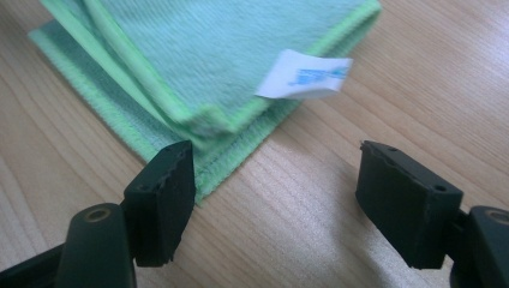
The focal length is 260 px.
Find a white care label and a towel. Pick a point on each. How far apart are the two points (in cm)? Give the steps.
White care label: pixel (304, 77), depth ≈ 9.7 cm
Towel: pixel (165, 63), depth ≈ 10.6 cm
Gap across the image ≈ 5.6 cm
Depth gap = 10.6 - 9.7 = 0.9 cm
Distance = sqrt(gap across the image^2 + depth gap^2) = sqrt(5.6^2 + 0.9^2) = 5.7 cm
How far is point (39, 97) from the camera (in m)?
0.125
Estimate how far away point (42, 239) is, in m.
0.098
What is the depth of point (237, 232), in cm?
9.9
